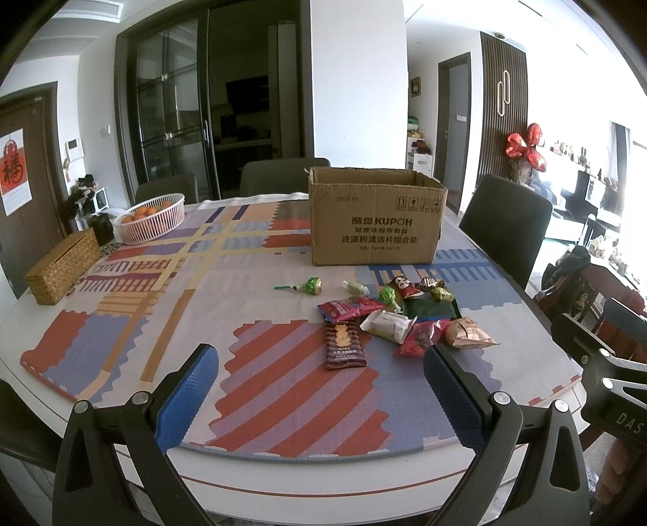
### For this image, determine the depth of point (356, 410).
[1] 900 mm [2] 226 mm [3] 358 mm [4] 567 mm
[2]

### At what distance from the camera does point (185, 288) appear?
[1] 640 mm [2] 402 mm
[2]

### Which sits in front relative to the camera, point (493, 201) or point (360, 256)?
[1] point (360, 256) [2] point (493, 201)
[1]

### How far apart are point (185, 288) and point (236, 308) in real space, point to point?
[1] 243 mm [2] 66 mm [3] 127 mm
[3]

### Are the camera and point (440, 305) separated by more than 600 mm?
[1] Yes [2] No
[2]

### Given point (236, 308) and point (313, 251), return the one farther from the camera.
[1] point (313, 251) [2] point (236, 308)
[1]

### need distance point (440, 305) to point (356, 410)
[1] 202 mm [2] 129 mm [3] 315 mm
[1]

